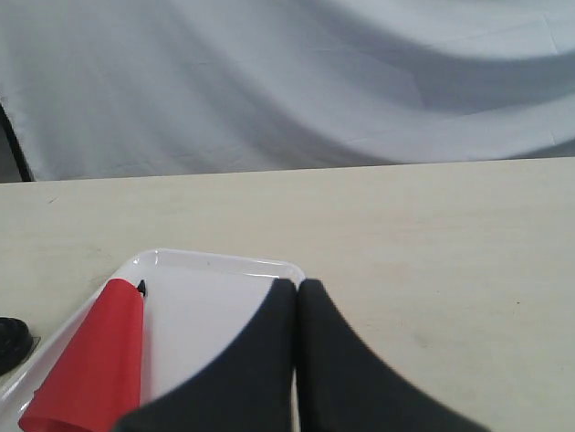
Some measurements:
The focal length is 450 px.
Figure out the depth difference between the surface at <375, 282> and the closer surface at <420, 370> Answer: 0.099 m
What depth would a depth sensor at the camera report for the surface at <78, 346>? Answer: 0.332 m
Distance, the surface at <78, 346> to the surface at <15, 389>? Answer: 0.080 m
Between the surface at <420, 370> and the surface at <199, 203>, how far is it? Answer: 0.381 m
What is the depth value of the surface at <476, 410>? Answer: 0.330 m
Tell me the distance from the viewpoint to the surface at <199, 203>. Answer: 0.633 m
